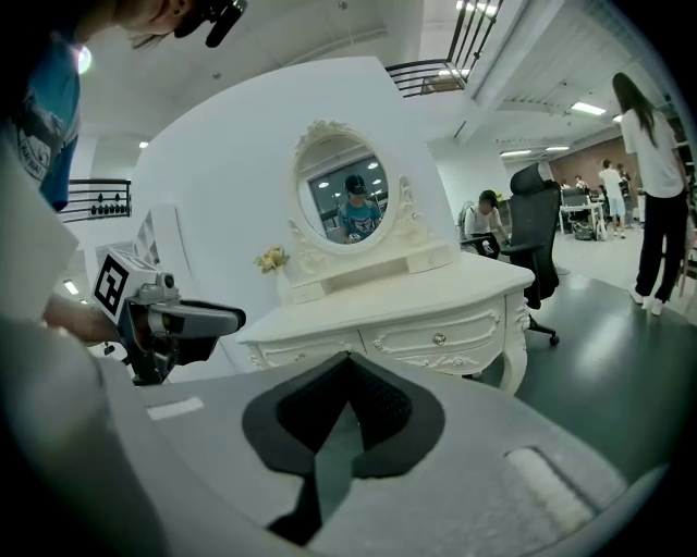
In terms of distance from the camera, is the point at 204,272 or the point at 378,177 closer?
the point at 378,177

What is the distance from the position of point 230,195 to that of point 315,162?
2.046 ft

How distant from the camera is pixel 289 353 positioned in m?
0.475

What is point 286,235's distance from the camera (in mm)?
838

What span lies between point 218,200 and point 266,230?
51.2 centimetres

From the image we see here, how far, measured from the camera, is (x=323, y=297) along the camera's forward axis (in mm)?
717

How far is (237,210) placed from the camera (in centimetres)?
88.4

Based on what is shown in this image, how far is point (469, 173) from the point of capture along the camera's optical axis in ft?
8.297

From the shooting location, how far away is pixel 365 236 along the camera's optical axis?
0.764 meters

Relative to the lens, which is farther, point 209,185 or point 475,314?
point 209,185

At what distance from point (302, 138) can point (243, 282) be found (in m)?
0.924

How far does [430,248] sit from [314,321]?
0.493m

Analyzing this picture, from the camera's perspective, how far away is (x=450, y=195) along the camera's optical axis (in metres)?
2.732

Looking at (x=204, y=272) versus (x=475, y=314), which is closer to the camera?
(x=475, y=314)

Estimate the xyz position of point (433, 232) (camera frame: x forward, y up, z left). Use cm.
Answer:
(67.0, 18.8, -38.0)

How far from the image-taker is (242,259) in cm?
95.0

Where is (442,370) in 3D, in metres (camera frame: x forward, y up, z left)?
(0.383, -0.268, -0.263)

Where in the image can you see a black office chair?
(534, 234)
